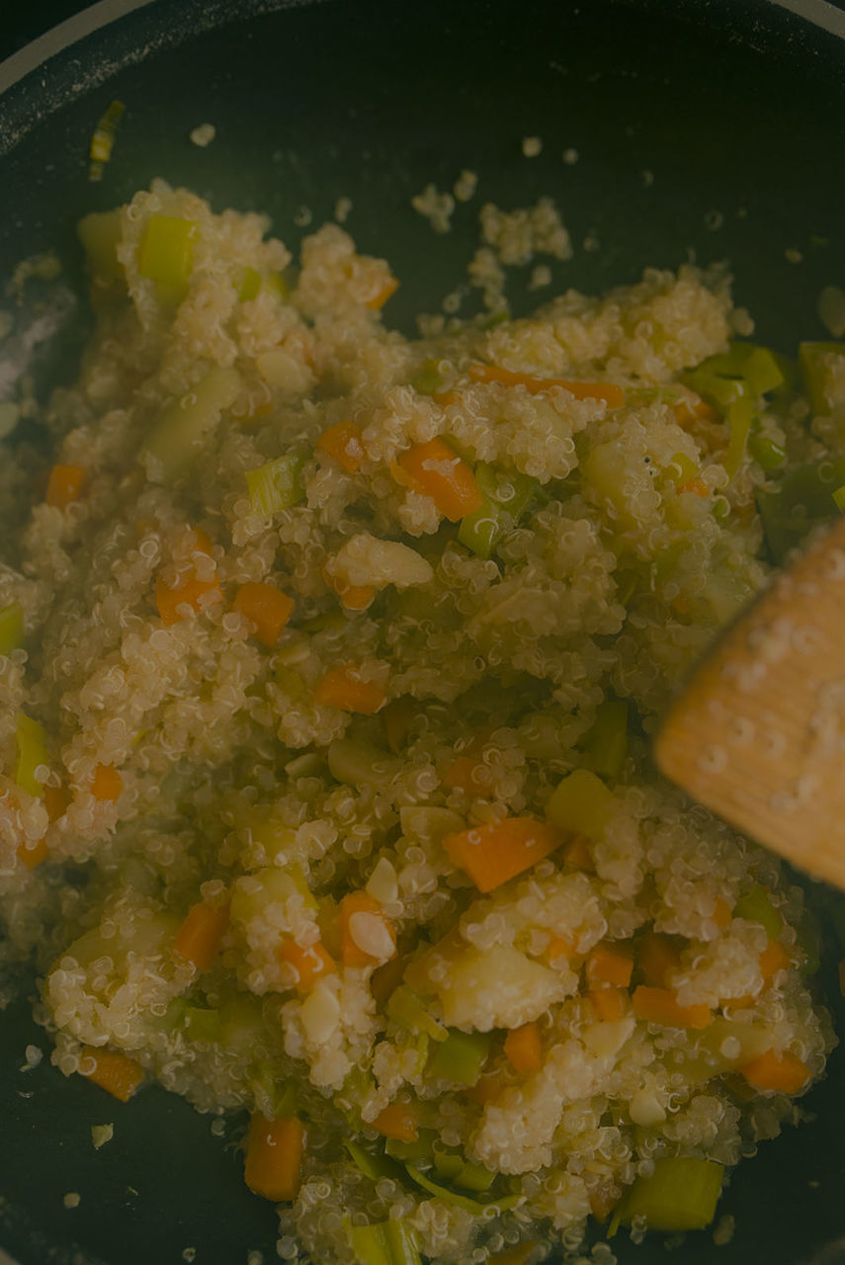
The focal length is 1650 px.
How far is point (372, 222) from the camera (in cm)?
27.2
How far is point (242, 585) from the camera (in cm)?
23.5
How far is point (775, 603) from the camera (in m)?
0.192
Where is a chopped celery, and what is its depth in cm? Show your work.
Pixel: (189, 424)
Endpoints: (149, 474), (231, 369)
Size in the image = √((231 - 149)² + (474 - 369)²) = 133 px
Physical size ≈ 2.0 cm
Distance from the camera = focal length × physical size / size in the image = 1650 × 2.0 / 133 = 24.8 cm
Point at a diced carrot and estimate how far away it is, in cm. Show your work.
Pixel: (547, 384)
Endpoints: (469, 371), (624, 396)
Size in the image = √((624 - 469)² + (396 - 371)²) = 157 px
Physical size ≈ 2.3 cm
Distance from the camera = focal length × physical size / size in the image = 1650 × 2.3 / 157 = 24.2 cm
